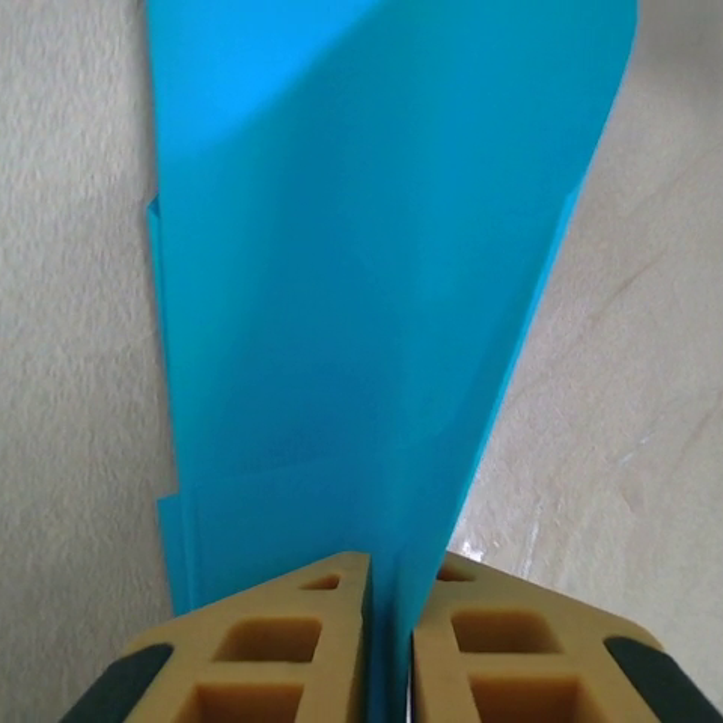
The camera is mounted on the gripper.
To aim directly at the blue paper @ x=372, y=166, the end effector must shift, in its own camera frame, up.
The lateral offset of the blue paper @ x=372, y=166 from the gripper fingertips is 0.1 in to the left.
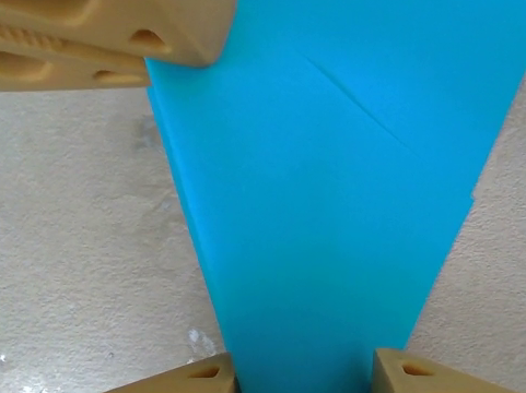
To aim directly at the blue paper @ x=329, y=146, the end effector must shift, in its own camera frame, up.
